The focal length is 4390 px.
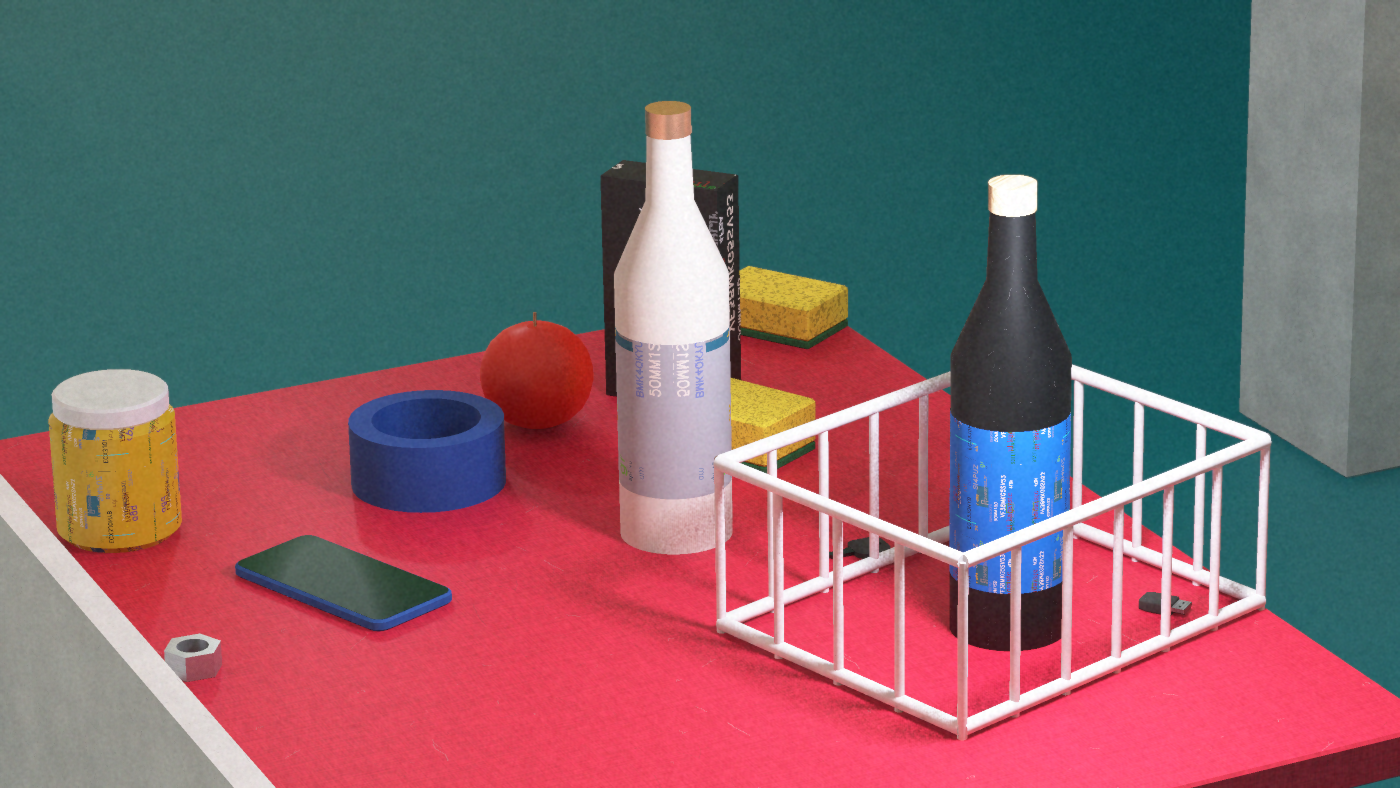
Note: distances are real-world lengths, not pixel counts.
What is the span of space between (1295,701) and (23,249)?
291.6 centimetres

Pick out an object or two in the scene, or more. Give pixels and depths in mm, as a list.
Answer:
- jar (114, 461): 2925 mm
- bottle (671, 355): 2885 mm

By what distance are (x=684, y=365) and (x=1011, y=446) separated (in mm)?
261

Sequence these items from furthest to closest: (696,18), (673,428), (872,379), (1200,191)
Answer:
1. (696,18)
2. (1200,191)
3. (872,379)
4. (673,428)

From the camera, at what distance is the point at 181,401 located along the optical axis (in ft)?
15.971

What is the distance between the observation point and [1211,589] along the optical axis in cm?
279.9

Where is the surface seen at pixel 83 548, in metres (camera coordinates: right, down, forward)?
(-0.416, 0.104, 2.959)

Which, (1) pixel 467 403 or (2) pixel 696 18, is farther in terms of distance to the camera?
(2) pixel 696 18

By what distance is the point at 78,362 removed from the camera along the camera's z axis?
16.358 ft

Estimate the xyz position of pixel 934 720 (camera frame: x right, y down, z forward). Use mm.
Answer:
(143, 199, 2679)

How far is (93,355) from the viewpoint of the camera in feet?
16.423

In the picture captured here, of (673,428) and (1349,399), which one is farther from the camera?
(1349,399)

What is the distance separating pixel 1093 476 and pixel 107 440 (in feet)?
6.192

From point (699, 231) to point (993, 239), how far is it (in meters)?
0.245

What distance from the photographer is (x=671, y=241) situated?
2870 mm

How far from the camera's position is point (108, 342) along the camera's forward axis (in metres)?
5.044

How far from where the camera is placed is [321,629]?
2.834m

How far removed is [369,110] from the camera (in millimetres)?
5839
